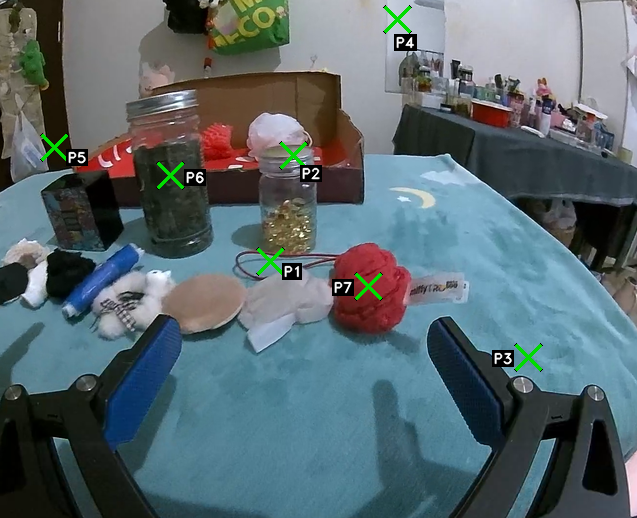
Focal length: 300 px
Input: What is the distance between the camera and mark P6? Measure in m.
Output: 0.190
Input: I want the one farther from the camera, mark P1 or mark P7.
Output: mark P1
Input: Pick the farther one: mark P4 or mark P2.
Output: mark P4
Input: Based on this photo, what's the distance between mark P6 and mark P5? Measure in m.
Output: 1.657
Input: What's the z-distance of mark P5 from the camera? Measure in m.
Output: 1.071
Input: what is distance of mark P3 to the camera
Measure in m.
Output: 0.140
